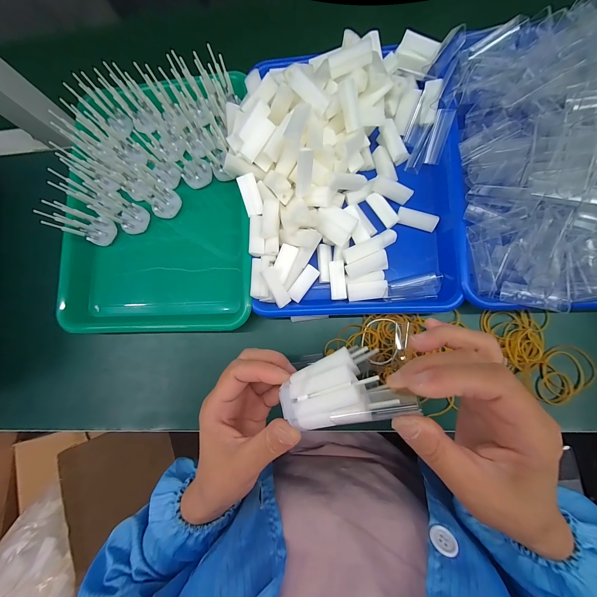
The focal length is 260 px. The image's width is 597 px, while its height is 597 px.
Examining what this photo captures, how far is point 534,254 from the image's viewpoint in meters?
0.260

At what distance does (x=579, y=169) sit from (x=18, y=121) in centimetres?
64.4

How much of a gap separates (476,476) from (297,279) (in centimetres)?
22.4

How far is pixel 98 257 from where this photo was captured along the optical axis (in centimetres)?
35.3

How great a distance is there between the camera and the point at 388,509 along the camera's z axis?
24.1 centimetres

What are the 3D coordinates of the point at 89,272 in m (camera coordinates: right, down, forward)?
(-0.280, -0.034, 0.346)

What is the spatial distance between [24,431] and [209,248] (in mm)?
588

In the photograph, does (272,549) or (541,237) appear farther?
(541,237)

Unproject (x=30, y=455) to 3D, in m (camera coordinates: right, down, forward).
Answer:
(-0.596, 0.350, 0.576)

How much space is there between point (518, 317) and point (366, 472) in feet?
0.814

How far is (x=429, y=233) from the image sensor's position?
31.3cm

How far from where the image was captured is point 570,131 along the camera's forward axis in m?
0.235

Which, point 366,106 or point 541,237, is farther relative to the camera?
point 366,106

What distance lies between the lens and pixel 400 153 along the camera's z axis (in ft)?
1.021

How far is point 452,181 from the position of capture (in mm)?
294

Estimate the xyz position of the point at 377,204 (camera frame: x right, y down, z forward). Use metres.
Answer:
(0.096, -0.113, 0.313)

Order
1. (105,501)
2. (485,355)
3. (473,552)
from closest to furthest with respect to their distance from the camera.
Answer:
(485,355) < (473,552) < (105,501)

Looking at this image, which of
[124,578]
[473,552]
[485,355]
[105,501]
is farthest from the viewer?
[105,501]

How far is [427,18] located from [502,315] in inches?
20.99

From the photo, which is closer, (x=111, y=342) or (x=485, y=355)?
(x=485, y=355)

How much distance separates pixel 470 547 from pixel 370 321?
204 millimetres

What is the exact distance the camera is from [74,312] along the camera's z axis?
332 millimetres

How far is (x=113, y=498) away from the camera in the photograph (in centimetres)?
43.8
